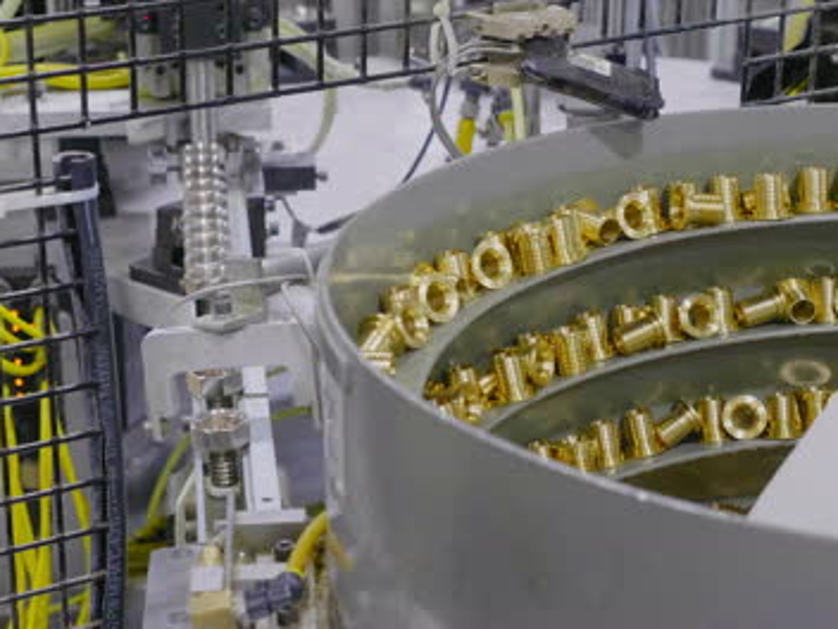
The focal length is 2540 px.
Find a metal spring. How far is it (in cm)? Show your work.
Location: (205, 215)
Edges: (205, 144), (205, 287)
Span in the image = 287 - 144 = 143 px
True span ≈ 7.4 cm
Distance = focal length * true span / span in the image = 2540 * 7.4 / 143 = 131.4 cm
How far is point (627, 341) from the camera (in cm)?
133.1
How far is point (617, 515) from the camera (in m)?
0.903
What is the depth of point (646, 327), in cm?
133.6
